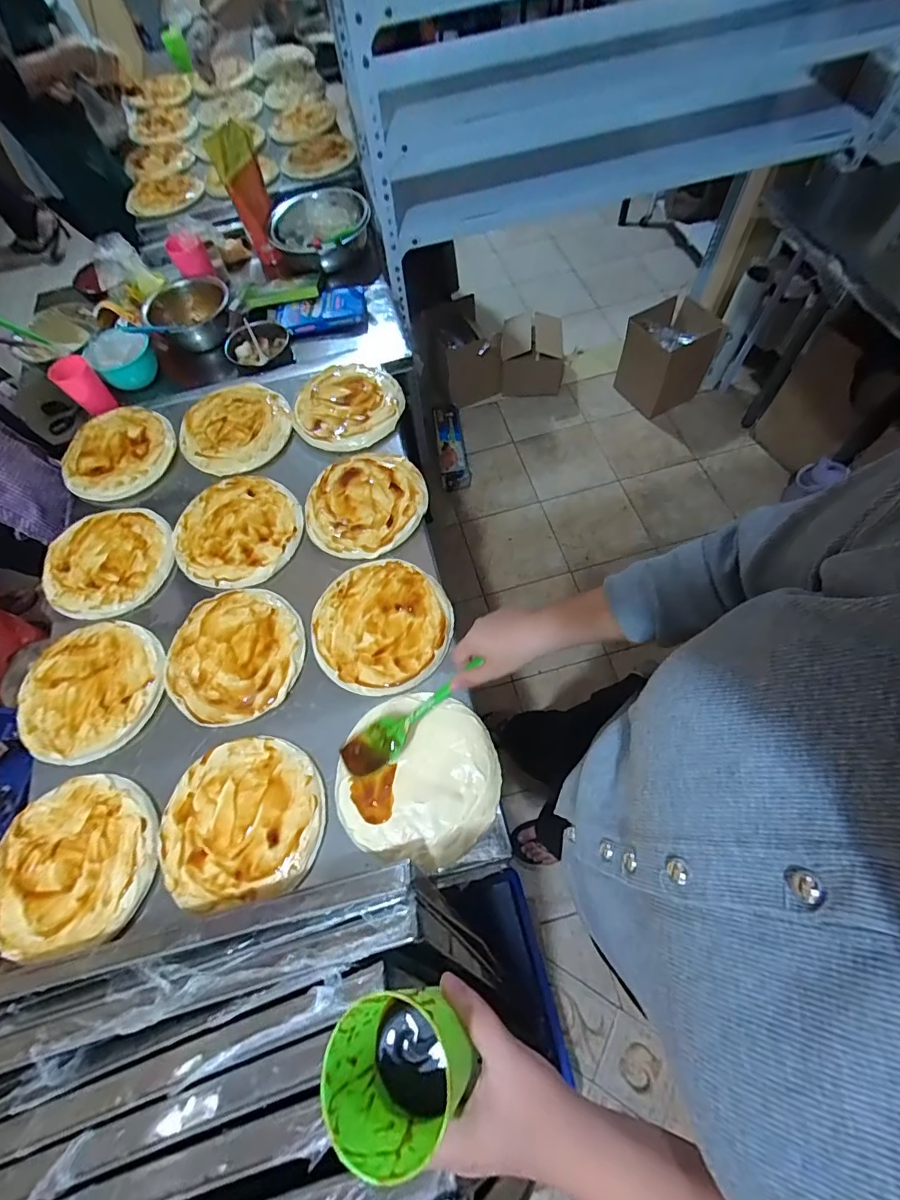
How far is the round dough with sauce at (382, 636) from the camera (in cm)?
66.5
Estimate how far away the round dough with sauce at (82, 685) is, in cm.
65.9
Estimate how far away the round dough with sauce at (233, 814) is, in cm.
57.1
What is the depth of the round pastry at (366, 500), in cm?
75.9
